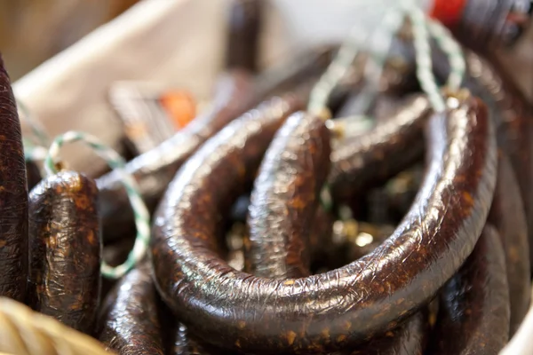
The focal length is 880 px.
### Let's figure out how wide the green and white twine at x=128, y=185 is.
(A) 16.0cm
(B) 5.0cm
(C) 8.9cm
(B)

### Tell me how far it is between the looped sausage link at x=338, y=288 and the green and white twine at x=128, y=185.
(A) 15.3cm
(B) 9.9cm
(A)

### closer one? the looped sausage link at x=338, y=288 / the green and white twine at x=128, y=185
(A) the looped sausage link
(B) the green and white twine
(A)

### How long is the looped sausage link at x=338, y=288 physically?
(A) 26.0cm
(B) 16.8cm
(B)

